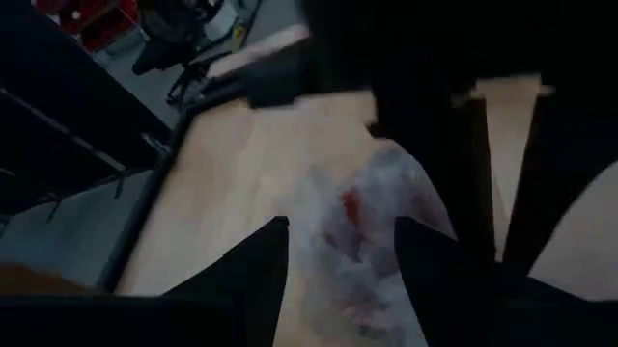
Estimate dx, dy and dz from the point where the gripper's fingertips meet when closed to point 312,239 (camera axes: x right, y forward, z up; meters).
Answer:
(-0.009, 0.208, -0.045)

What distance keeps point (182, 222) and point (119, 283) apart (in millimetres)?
120

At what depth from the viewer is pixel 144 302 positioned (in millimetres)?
35

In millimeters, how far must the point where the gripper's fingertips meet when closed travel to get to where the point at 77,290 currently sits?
146

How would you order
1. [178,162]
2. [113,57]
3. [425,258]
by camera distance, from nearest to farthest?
[425,258]
[178,162]
[113,57]

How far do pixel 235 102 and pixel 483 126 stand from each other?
519 mm

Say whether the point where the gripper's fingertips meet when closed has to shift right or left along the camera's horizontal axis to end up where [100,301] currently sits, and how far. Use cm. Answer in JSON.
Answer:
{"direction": "left", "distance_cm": 3.4}

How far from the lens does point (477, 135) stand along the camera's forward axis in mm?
108

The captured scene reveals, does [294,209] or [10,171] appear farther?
[10,171]

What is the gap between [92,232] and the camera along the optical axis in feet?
6.837

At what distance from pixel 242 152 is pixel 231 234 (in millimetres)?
140

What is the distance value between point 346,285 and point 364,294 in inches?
0.76

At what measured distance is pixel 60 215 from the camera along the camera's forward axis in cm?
250.3

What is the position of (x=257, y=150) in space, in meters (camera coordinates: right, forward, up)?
(-0.079, 0.455, 0.038)

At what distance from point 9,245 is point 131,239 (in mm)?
3242

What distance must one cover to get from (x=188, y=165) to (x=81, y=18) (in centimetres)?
461.1

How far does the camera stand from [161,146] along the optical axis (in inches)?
21.63

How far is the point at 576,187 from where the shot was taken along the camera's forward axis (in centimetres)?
9.3

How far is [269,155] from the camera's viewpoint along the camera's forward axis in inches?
17.13

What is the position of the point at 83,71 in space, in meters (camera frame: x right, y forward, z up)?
(-1.122, 1.522, 0.517)

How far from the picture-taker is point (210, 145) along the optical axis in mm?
529

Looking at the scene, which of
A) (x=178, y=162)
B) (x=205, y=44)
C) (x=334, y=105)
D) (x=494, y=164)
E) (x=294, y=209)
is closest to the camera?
(x=494, y=164)

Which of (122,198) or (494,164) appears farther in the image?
(122,198)

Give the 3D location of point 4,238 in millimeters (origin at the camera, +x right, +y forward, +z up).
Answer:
(-2788, 2812, -563)

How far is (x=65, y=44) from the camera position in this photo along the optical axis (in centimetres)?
140.5

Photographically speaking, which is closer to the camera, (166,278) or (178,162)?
(166,278)

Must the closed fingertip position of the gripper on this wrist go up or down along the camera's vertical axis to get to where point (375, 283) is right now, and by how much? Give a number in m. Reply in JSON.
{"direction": "down", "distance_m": 0.069}
